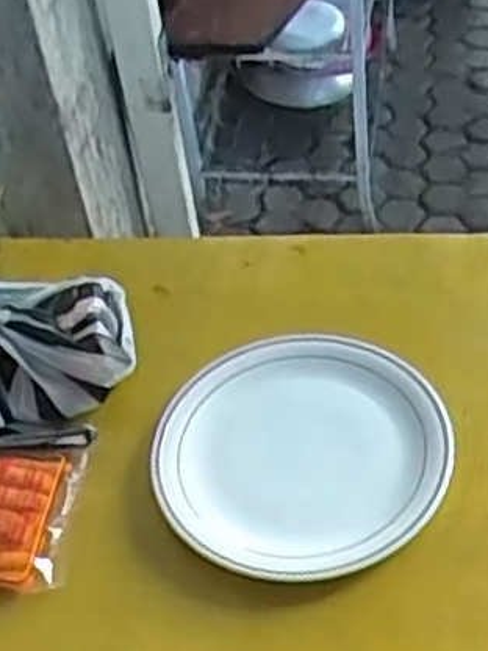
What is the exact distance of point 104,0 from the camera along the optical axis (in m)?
1.231

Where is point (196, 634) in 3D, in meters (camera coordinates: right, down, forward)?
(-0.031, 0.206, 0.679)

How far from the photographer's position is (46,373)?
81.8 cm

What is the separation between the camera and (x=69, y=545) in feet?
2.437

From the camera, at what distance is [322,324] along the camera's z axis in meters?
0.864

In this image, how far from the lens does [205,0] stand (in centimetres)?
136.4

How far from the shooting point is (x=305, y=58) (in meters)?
1.830

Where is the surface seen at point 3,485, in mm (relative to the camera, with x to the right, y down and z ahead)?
(-178, 120, 771)

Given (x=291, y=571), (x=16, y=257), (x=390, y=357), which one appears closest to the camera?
(x=291, y=571)

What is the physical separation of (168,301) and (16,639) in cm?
32.1

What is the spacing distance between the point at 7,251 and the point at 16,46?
0.262 metres

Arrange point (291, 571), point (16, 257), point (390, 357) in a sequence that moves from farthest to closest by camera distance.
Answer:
point (16, 257), point (390, 357), point (291, 571)

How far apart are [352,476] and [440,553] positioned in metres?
0.085

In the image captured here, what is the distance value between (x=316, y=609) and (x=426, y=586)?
0.077 m

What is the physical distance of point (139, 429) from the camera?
2.666ft

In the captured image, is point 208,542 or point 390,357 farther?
point 390,357

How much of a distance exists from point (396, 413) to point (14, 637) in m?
0.318

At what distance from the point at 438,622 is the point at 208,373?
0.851 ft

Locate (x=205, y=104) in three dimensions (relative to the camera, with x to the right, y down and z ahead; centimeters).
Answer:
(-8.1, -48.2, 222.3)

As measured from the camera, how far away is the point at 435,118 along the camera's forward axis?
89.66 inches

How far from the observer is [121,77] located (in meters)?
1.304

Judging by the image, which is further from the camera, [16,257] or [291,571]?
[16,257]

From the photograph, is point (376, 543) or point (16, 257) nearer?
point (376, 543)
